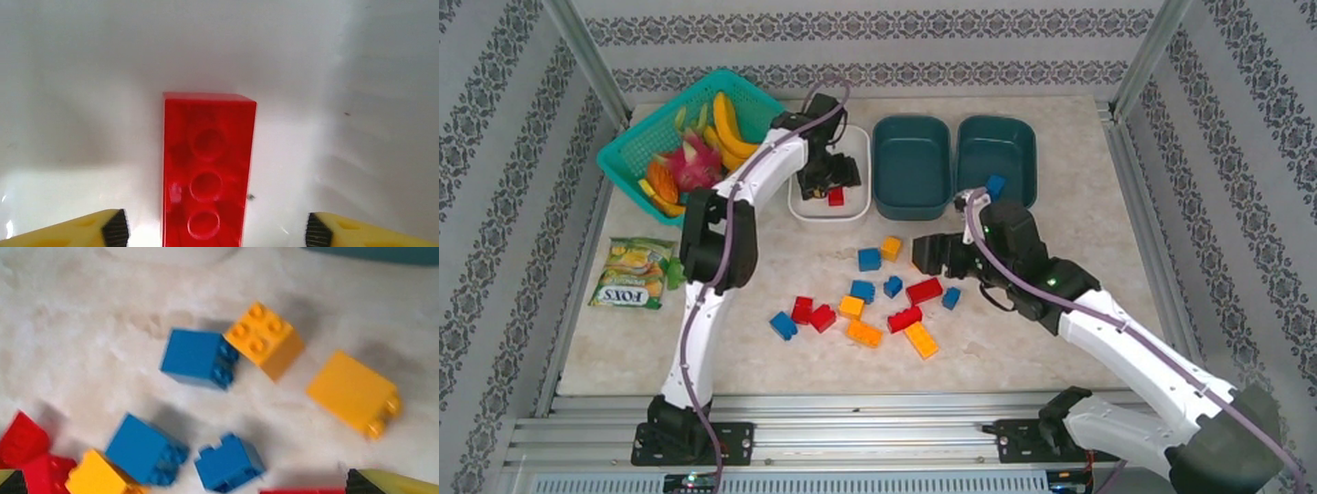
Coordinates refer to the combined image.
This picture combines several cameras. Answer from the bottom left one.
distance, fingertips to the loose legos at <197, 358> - 0.193 metres.
